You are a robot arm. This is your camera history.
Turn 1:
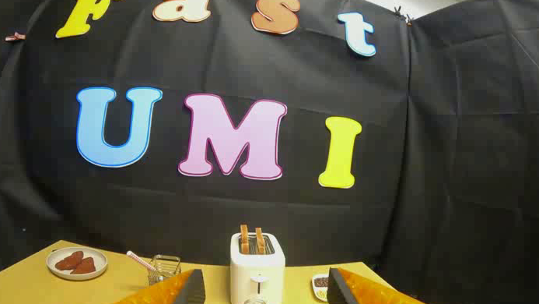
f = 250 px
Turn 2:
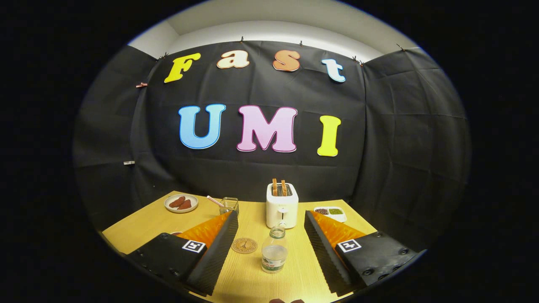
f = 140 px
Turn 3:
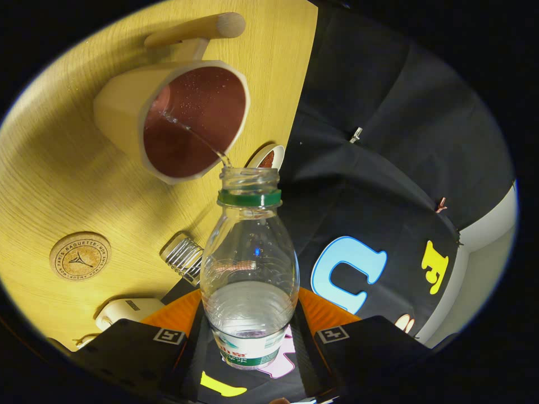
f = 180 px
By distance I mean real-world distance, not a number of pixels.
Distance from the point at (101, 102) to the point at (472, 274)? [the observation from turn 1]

~1.469 m

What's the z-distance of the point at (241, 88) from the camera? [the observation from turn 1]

~0.833 m

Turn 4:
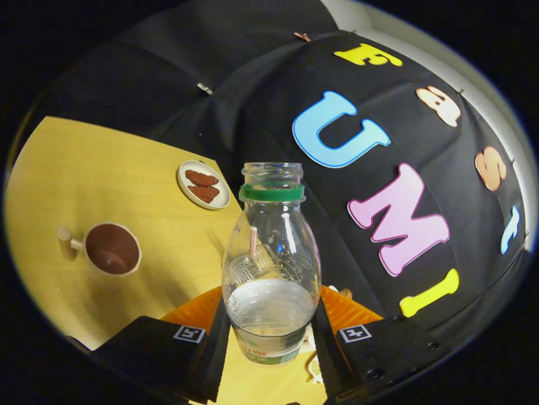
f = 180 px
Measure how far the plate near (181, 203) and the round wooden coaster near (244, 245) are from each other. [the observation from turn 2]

~0.446 m

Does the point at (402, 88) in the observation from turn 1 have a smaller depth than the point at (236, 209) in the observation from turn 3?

no

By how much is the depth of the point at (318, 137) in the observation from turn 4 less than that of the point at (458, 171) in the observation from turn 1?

0.143 m

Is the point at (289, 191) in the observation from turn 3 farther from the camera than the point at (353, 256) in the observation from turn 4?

yes

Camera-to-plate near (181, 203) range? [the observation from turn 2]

~0.571 m

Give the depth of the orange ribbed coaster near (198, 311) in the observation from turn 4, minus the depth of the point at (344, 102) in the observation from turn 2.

-0.693 m

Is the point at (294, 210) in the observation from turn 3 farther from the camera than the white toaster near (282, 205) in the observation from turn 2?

yes

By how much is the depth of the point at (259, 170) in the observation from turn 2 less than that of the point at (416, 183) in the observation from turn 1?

0.122 m

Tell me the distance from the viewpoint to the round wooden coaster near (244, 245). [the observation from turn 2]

~0.361 m

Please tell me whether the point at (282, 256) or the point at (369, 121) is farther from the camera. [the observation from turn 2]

the point at (369, 121)

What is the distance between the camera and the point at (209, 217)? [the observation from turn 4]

~0.543 m

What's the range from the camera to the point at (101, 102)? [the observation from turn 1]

~0.741 m

